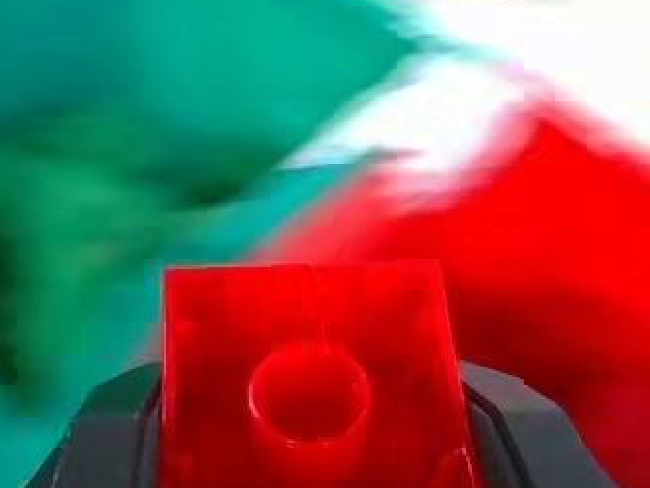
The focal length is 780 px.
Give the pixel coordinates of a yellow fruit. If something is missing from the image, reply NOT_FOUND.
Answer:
NOT_FOUND
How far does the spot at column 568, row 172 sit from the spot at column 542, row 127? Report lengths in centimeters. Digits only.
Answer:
1.4
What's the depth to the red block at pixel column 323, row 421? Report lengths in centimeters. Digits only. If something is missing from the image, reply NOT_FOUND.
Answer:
8.3
